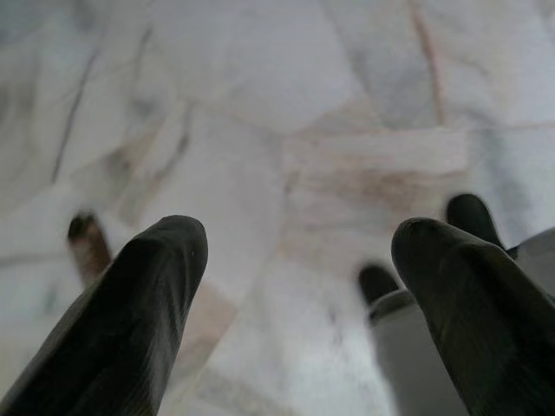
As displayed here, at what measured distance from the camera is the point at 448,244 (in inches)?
3.07

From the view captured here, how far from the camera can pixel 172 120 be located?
2.362 feet

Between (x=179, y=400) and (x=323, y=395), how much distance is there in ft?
0.899

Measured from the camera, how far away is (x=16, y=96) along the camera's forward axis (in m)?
0.843

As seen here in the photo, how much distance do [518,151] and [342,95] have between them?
0.313 meters

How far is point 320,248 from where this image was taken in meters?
0.645

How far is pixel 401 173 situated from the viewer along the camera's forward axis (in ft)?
2.048

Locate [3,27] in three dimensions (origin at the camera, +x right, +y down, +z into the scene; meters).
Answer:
(-0.673, -0.437, 0.846)

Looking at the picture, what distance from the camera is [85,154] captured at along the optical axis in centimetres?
79.6

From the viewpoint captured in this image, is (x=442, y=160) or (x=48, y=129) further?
(x=48, y=129)

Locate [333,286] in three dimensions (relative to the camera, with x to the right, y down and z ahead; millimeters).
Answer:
(93, 142, 642)

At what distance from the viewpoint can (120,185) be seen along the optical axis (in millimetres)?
743

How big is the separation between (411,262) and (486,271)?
0.028 m

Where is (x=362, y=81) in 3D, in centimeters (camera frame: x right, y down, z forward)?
(14.5, -22.9, 63.2)

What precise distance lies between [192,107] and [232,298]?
0.388 m

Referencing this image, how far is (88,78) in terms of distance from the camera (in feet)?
2.686

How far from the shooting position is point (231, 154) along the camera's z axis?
669 mm

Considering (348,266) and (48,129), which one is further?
(48,129)

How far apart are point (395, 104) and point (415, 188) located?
0.153 metres

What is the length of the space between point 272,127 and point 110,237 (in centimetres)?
41.3

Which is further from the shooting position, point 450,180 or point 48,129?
point 48,129
